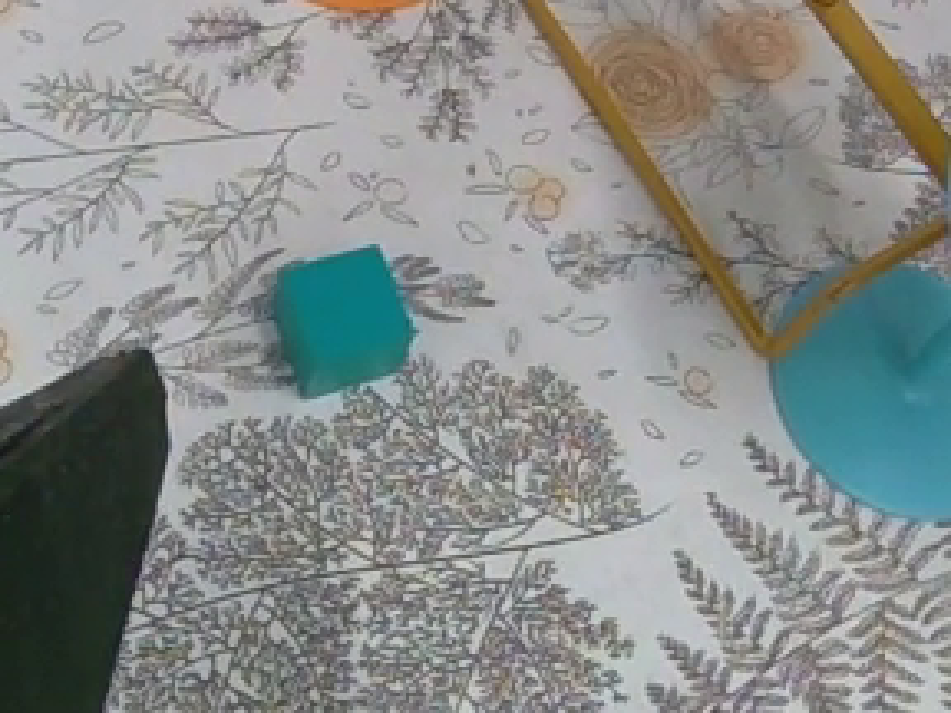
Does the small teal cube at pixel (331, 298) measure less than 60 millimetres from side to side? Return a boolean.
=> True
